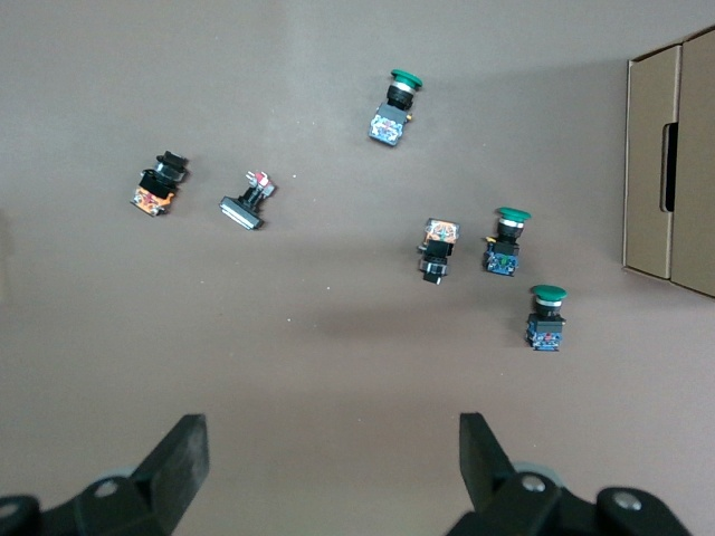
- From this vantage point, how far off is point (569,265), in centimeters?
- 53.7 cm.
- the depth at point (229,286), in centimeters?
- 55.7 cm.
- How far away from the viewer does point (449,440) sit, in centimeters?
- 59.5 cm.
- Need depth of point (20,407) from the camera. [centimeters]
- 60.4 cm.
- Depth reading at point (372,189), in centimeters?
- 52.6 cm.
